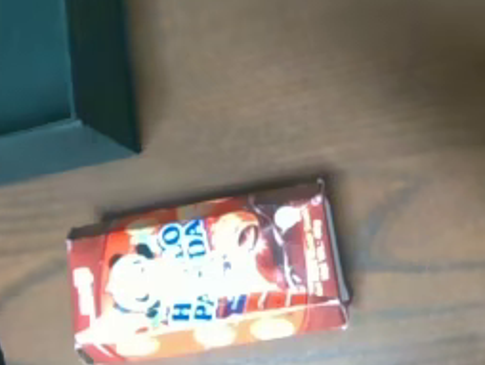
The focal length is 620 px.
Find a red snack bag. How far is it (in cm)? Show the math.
Position in the image: (203, 276)
Endpoints: (73, 298), (334, 253)
Size in pixels = sqrt((334 - 73)**2 + (298 - 253)**2) = 265 px
Physical size ~ 13.9 cm
Depth = focal length * physical size / size in pixels = 620 * 13.9 / 265 = 32.5 cm
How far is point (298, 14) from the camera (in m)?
0.395
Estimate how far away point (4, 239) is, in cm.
38.5
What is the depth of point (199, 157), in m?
0.381
